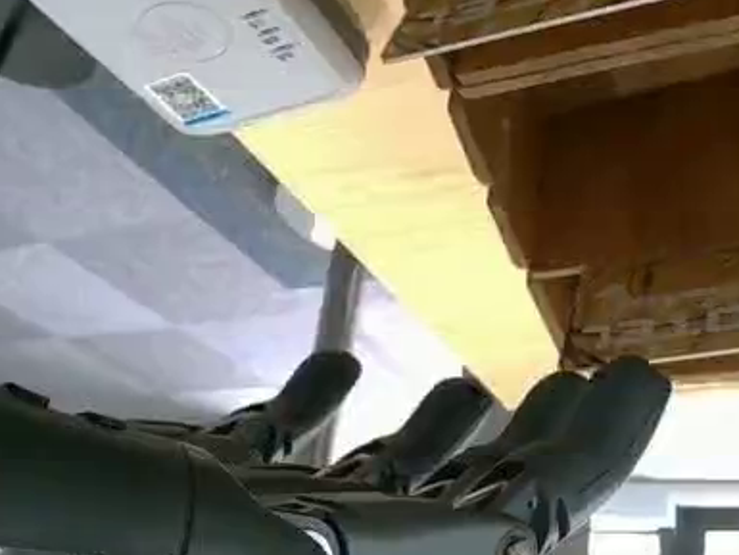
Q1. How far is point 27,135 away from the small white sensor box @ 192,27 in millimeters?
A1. 1744 millimeters

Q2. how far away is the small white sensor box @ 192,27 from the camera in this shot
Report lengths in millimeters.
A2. 282 millimeters

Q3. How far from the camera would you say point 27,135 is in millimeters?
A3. 1874 millimeters

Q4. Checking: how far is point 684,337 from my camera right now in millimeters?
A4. 162 millimeters

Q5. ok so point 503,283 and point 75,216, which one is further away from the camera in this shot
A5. Point 75,216

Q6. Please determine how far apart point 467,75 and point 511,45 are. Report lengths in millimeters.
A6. 11 millimeters

